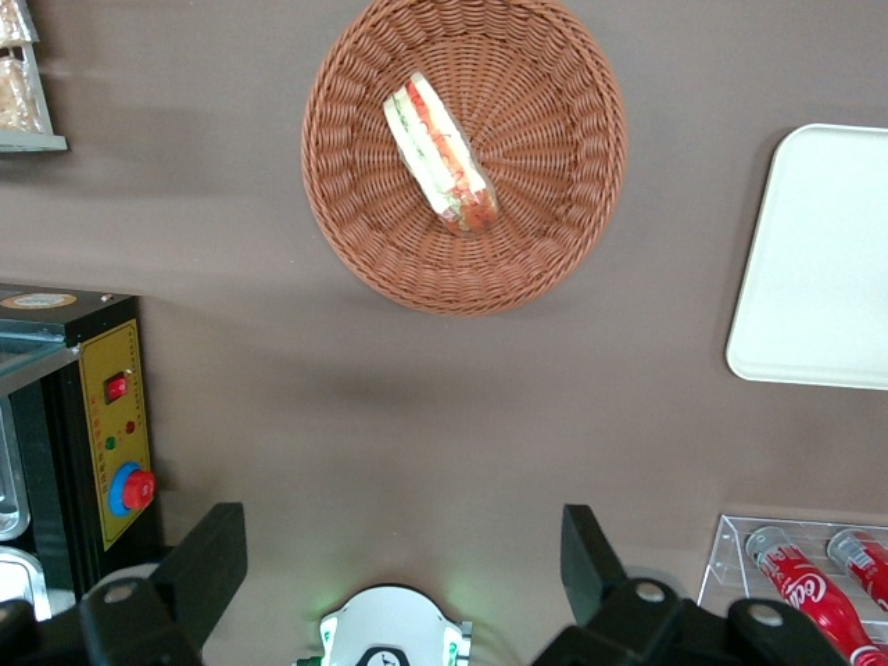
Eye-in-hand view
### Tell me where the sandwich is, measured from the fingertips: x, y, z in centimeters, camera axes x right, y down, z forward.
(0.4, -20.5, 27.9)

